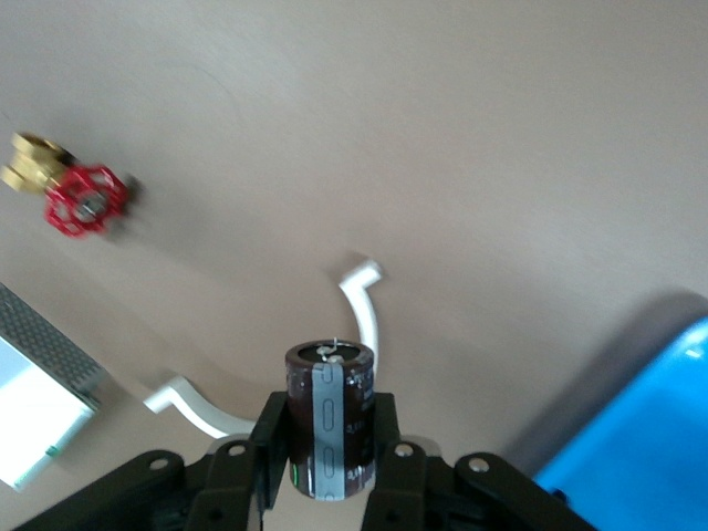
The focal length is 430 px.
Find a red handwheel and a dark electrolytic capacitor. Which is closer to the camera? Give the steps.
Red handwheel: pixel (90, 196), depth ≈ 27.0 cm
Dark electrolytic capacitor: pixel (330, 371), depth ≈ 13.1 cm
Comparison: 13.1 < 27.0
Answer: dark electrolytic capacitor
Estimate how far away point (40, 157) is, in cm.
28.0
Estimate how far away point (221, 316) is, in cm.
32.3
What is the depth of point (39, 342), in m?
0.31
